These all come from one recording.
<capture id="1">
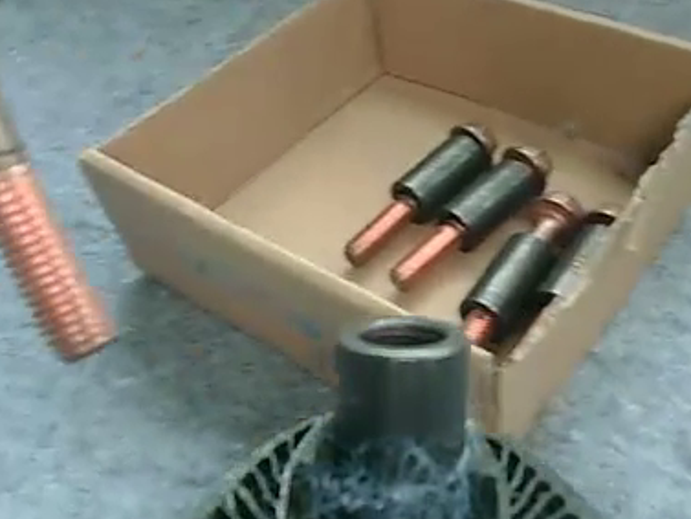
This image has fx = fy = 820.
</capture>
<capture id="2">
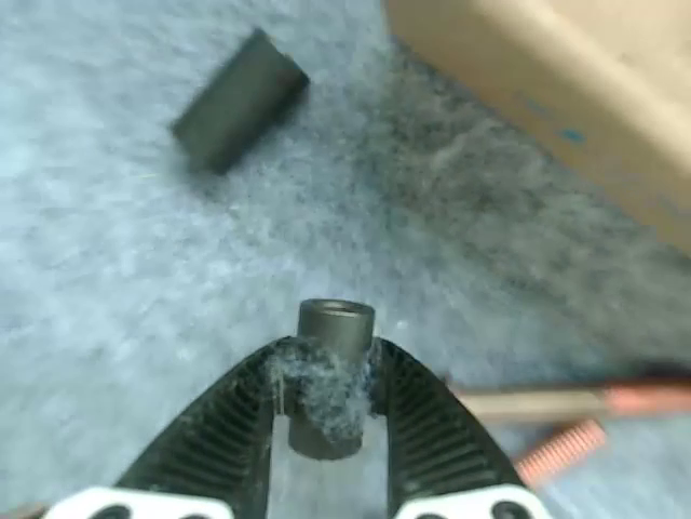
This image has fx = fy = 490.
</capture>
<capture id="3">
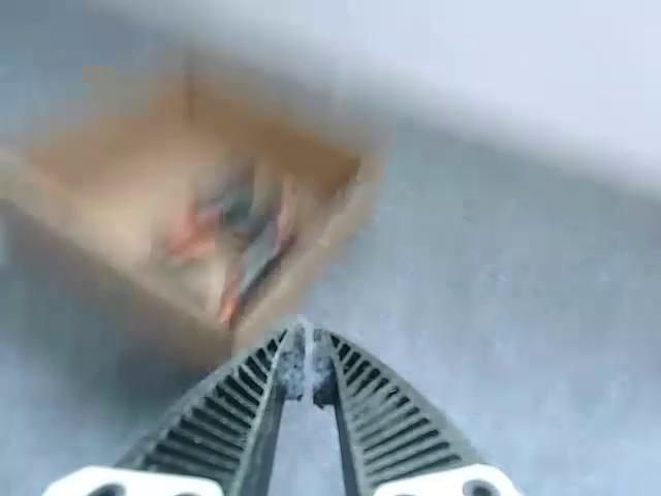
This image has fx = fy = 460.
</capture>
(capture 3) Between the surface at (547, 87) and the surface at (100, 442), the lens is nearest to the surface at (100, 442).
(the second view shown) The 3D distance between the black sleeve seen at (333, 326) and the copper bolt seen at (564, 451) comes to 7.4 centimetres.
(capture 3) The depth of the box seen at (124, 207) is 28.2 centimetres.
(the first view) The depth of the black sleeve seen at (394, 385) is 10.0 centimetres.
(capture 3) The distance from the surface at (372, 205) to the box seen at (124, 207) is 15.9 centimetres.
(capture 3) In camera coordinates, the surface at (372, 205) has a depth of 32.6 centimetres.
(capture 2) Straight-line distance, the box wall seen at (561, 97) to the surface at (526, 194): 4.7 centimetres.
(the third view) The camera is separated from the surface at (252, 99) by 29.8 centimetres.
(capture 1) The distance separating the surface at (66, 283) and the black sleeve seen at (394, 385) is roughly 4.9 centimetres.
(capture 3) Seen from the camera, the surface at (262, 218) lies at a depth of 29.5 centimetres.
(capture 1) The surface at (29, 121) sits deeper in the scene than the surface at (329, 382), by 13.1 centimetres.
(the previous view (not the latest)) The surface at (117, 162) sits 13.8 centimetres from the camera.
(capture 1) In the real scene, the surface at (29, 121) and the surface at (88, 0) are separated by 10.9 centimetres, point to point.
